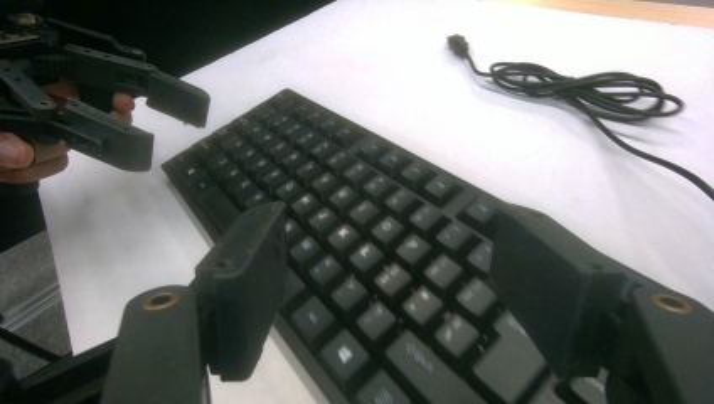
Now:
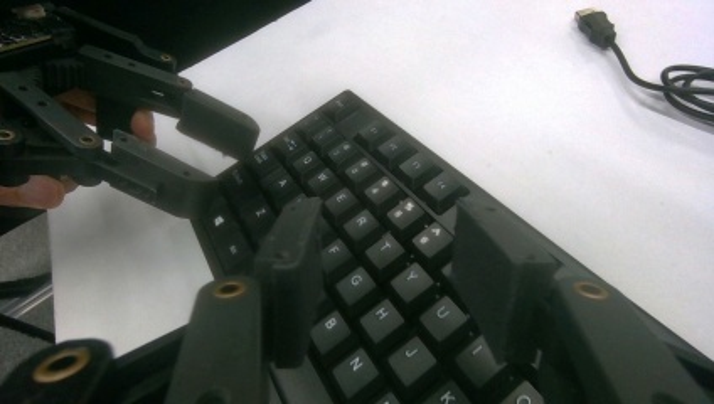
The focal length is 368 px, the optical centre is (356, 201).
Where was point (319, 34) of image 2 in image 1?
[267, 59]
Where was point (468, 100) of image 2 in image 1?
[374, 92]
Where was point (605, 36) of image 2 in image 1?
[462, 49]
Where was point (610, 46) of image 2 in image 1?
[465, 55]
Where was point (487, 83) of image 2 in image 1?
[387, 82]
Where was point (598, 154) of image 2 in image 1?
[453, 115]
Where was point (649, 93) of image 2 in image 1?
[485, 80]
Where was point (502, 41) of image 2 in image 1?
[399, 57]
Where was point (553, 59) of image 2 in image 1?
[431, 66]
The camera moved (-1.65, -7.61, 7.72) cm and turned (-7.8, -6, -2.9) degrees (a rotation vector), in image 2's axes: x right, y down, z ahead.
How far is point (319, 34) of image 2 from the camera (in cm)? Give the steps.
Match in image 1: (267, 59)
Lens distortion: small
Corrected for the turn = (267, 59) rotated by (7.8, 6, 2.9) degrees = (311, -2)
Disparity in y = -2 - 34 = -36 px
Pixels from centre = -2 - 201 = -203 px
Depth = (focal length × move down - pixels from centre × move ahead) / disparity = (368 × (-7.61) - (-203) × 7.72) / (-36) = (-2800.48 - (-1567.16)) / (-36) = -1233.32 / (-36) = 34.3 cm
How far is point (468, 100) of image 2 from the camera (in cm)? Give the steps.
Match in image 1: (374, 92)
Lens distortion: small
Corrected for the turn = (374, 92) rotated by (7.8, 6, 2.9) degrees = (422, 35)
Disparity in y = 35 - 100 = -65 px
Pixels from centre = 35 - 201 = -166 px
Depth = (focal length × move down - pixels from centre × move ahead) / disparity = (368 × (-7.61) - (-166) × 7.72) / (-65) = (-2800.48 - (-1281.52)) / (-65) = -1518.96 / (-65) = 23.4 cm
